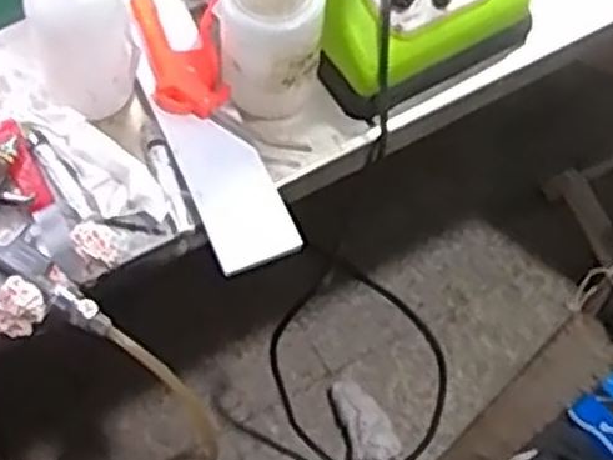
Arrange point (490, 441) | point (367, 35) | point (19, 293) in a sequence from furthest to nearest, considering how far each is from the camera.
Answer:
1. point (367, 35)
2. point (19, 293)
3. point (490, 441)

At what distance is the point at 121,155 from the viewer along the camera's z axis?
73.6cm

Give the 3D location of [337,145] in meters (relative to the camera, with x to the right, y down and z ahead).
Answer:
(0.025, -0.071, 0.786)

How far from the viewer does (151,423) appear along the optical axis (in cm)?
139.6

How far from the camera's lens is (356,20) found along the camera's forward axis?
2.492 ft

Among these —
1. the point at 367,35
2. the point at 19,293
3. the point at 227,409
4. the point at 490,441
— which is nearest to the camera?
the point at 490,441

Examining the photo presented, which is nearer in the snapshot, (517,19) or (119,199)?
(119,199)

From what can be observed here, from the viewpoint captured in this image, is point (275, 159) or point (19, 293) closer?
point (19, 293)

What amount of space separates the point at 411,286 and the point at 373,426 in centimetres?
25.6

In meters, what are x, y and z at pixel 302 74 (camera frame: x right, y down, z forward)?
(-0.003, -0.125, 0.741)

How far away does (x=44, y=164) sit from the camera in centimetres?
74.3

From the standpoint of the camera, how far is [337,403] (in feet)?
4.640

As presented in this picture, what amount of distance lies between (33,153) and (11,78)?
0.297ft

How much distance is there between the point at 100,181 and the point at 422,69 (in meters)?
0.288

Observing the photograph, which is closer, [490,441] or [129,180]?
[490,441]

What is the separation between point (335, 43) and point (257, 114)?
0.283ft

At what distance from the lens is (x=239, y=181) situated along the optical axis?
0.746 meters

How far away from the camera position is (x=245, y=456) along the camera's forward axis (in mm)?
1408

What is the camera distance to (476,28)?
0.804 metres

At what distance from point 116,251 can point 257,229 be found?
11.3 cm

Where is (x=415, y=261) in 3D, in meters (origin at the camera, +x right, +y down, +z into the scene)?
(0.174, 0.051, 1.553)

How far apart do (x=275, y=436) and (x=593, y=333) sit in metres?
1.105

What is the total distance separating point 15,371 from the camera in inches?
54.57
